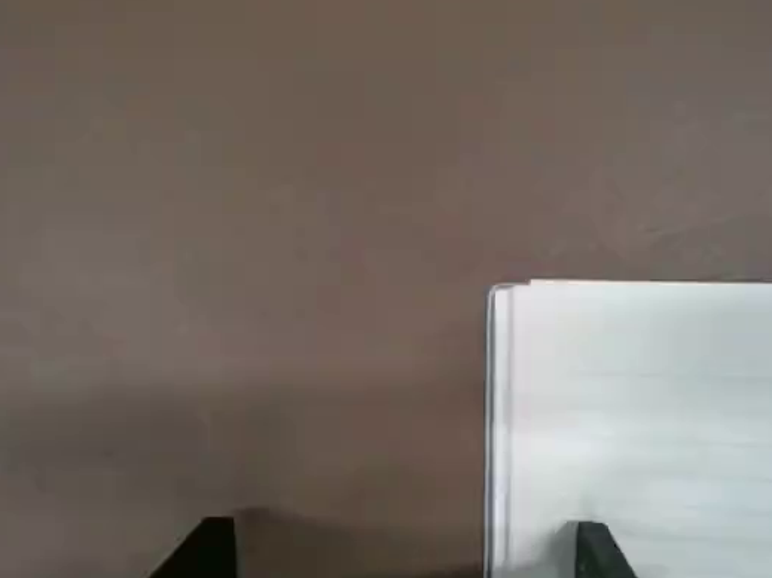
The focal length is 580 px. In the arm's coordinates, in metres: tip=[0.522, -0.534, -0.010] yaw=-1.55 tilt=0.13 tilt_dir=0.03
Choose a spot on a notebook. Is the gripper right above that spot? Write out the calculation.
Notebook: pixel (725, 422)
Where the gripper would land: (407, 528)
Gap right in the image ≈ 0.082 m
Gap up in the image ≈ 0.030 m
Image right, in the arm's axes = (cos(yaw), sin(yaw)) = (cos(-1.55), sin(-1.55)) = (0.021, -1.000)
Image up, in the arm's axes = (-sin(yaw), cos(yaw)) = (1.000, 0.021)
Move = gap right · image right + gap up · image up = 0.082 · (0.021, -1.000) + 0.030 · (1.000, 0.021) = (0.032, -0.081) m
Target = tip + move = (0.522, -0.534) + (0.032, -0.081) = (0.554, -0.615) m
Distance to move = √(0.032² + (-0.081)²) = 0.087 m
Lined up (within 0.02 m)? 0.087 ≥ 0.02, so no
